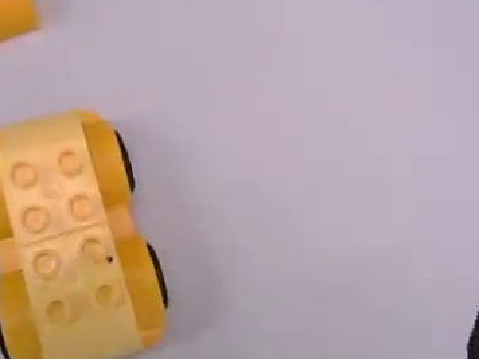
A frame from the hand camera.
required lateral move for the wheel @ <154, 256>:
left
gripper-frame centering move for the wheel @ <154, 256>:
2.6 cm left / 5.6 cm down
